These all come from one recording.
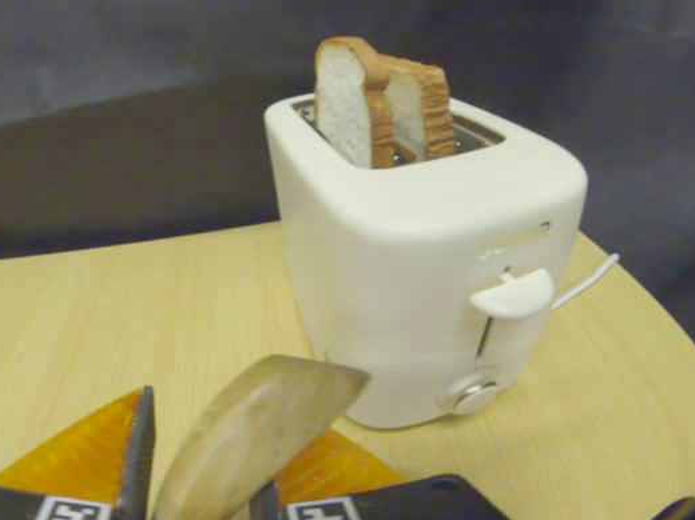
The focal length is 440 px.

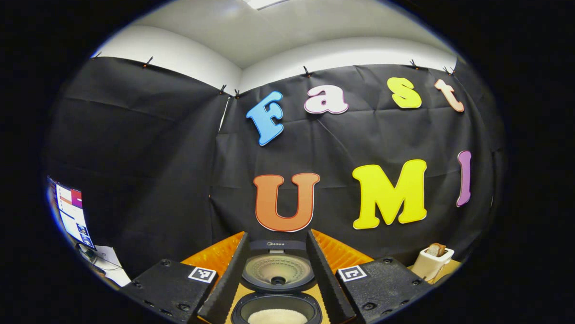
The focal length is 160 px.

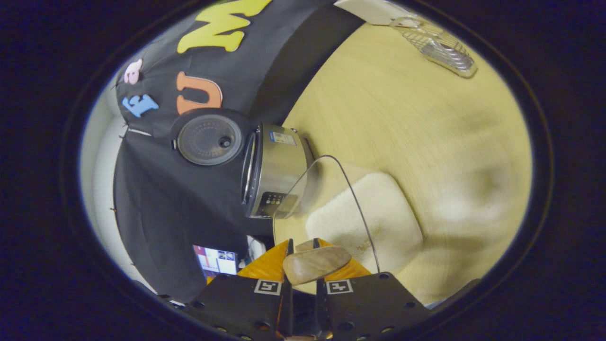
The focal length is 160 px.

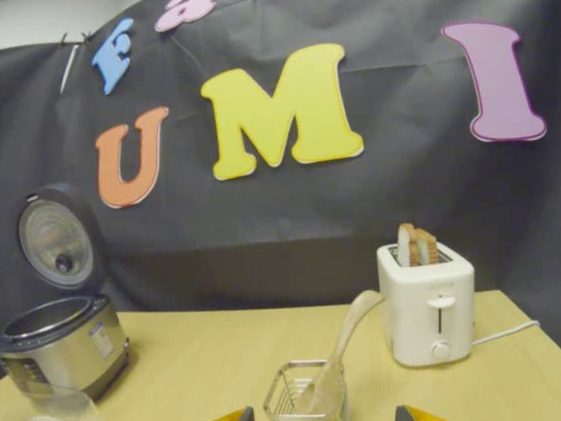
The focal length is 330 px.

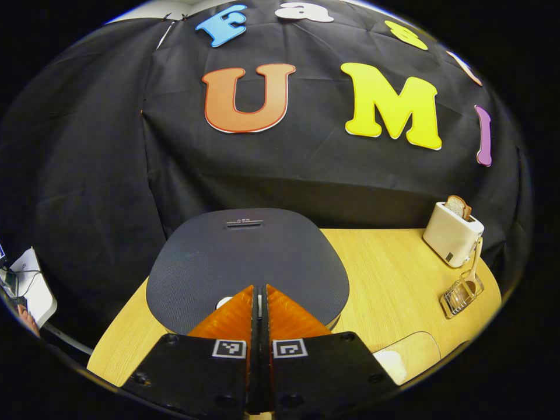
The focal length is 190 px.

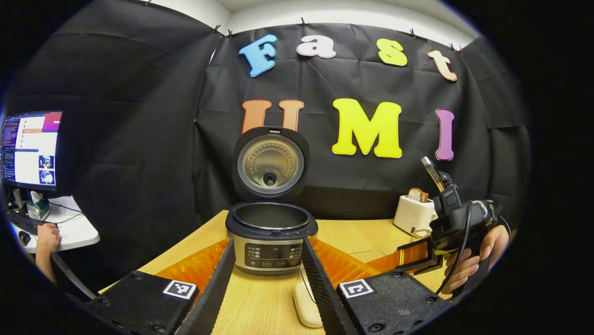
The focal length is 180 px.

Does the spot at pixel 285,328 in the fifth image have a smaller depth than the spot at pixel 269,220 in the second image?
Yes

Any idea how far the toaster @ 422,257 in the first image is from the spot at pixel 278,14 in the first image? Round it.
27 centimetres

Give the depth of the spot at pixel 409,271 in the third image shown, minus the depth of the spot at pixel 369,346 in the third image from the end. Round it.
-34 centimetres

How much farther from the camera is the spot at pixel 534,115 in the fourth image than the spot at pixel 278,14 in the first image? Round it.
17 centimetres

